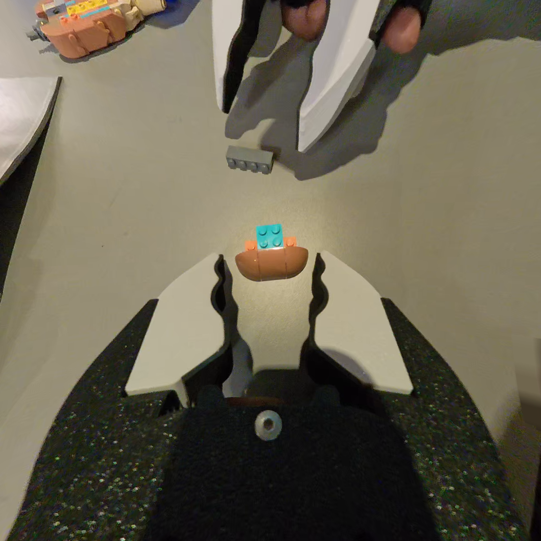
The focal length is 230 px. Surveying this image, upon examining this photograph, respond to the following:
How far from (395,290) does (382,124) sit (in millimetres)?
123

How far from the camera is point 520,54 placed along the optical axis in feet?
0.57

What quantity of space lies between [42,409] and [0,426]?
0.02m

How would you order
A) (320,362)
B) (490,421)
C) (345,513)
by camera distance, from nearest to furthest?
(345,513) < (320,362) < (490,421)

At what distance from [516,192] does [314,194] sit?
13.4 centimetres

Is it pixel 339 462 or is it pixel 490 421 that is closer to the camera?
pixel 339 462

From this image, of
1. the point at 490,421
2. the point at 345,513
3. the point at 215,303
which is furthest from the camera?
the point at 490,421

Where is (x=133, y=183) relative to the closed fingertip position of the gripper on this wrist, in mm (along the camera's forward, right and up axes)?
(20, -98, 53)

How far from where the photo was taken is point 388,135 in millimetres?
165

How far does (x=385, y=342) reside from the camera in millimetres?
73

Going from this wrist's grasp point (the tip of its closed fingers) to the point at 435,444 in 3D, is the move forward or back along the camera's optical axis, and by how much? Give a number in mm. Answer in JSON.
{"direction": "back", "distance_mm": 94}

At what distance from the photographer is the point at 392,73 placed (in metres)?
0.18

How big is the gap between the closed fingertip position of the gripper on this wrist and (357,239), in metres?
0.06

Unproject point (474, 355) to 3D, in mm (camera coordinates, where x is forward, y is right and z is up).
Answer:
(130, 117, -49)

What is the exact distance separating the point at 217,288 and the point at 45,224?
0.15 meters

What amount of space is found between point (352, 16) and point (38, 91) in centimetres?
24.0

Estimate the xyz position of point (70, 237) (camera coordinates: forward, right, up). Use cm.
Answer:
(15.6, -13.8, 2.2)

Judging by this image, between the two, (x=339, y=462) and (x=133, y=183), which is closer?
(x=339, y=462)

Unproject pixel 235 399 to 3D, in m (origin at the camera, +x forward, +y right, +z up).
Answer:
(0.130, -0.020, -0.074)

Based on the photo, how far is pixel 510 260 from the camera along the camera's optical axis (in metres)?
0.14

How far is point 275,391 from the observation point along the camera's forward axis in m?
0.13

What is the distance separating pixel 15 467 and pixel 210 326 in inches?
6.23

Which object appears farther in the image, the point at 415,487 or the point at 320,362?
the point at 320,362

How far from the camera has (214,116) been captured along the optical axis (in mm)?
175

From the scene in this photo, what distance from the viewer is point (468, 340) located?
132mm

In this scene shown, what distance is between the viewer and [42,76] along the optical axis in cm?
18.9

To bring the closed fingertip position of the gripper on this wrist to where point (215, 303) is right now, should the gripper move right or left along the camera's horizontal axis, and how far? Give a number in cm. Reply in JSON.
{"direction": "left", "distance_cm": 2.2}
